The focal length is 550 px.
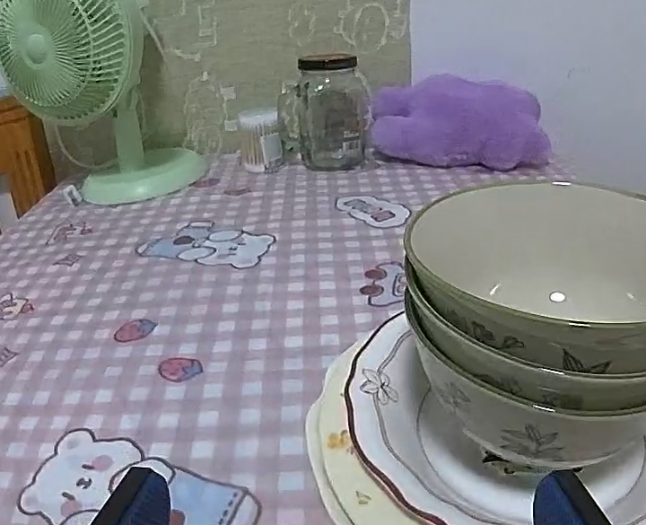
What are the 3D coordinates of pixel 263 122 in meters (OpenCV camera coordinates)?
(-0.075, -0.176, 0.675)

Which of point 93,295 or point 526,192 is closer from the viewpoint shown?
point 526,192

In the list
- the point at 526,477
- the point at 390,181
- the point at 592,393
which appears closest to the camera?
the point at 592,393

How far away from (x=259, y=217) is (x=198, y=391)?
0.269m

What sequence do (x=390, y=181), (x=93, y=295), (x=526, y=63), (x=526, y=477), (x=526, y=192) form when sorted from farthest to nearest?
(x=526, y=63), (x=390, y=181), (x=93, y=295), (x=526, y=192), (x=526, y=477)

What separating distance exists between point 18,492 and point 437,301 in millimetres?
250

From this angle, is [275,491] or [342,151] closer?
[275,491]

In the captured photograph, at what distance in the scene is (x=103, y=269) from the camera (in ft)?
1.611

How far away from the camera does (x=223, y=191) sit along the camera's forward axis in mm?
649

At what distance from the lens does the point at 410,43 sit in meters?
0.717

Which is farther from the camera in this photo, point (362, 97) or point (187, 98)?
point (187, 98)

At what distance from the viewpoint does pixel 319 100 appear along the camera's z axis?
2.157ft

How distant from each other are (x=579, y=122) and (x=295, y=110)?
41.9 centimetres

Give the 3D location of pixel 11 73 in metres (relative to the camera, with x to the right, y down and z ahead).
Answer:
(-0.368, -0.234, 0.556)

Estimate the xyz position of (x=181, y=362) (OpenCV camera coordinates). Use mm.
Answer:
(-95, 65, 356)

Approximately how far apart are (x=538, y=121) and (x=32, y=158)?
2.508ft

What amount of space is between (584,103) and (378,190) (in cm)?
37.5

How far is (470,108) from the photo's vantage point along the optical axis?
0.659 meters

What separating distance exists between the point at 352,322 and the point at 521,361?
0.761 feet

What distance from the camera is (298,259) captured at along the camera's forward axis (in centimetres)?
47.9

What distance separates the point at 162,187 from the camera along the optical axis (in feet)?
2.173

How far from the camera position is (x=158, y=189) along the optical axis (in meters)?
0.660

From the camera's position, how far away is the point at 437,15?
696mm
